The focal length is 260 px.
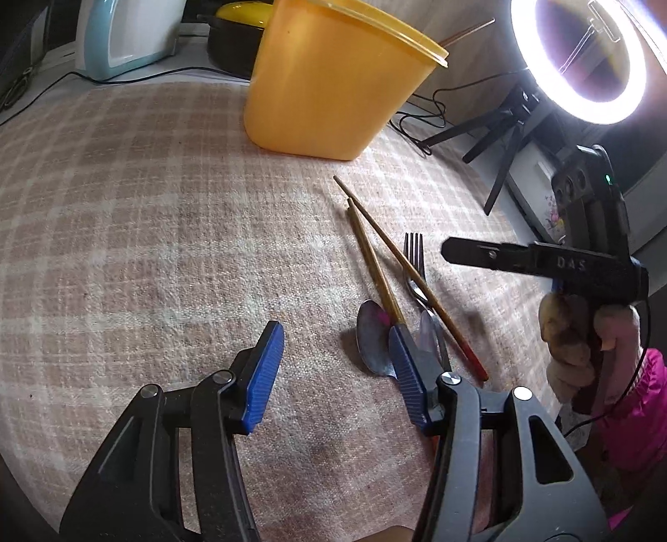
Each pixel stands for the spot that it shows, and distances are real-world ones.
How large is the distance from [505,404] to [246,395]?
83 mm

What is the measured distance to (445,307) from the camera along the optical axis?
20.6 cm

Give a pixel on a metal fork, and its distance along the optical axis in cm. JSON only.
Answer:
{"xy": [414, 263], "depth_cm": 20.5}

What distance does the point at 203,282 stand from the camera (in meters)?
0.131

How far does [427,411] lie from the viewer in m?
0.065

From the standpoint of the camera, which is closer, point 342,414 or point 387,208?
point 342,414

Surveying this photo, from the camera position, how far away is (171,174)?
0.490 ft

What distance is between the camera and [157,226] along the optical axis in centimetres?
13.0

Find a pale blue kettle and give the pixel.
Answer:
(129,38)

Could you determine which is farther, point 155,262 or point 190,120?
point 190,120

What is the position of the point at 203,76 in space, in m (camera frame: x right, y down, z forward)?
(-0.159, -0.228, 0.220)

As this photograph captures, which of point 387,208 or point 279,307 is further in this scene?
point 387,208

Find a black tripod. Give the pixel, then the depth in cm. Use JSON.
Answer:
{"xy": [505, 167], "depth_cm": 30.1}

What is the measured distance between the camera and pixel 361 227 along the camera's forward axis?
200 millimetres

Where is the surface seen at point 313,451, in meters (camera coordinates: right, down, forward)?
(-0.011, 0.101, 0.112)

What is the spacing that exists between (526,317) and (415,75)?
0.320m

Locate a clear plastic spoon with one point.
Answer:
(429, 333)

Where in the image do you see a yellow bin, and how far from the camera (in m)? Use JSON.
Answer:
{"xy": [334, 79], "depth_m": 0.144}

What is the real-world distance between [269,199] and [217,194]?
1.50 inches

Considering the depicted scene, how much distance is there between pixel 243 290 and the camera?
0.139 meters

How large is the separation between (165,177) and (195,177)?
0.075 feet

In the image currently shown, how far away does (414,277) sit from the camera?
19.1 centimetres

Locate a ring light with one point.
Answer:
[583,62]
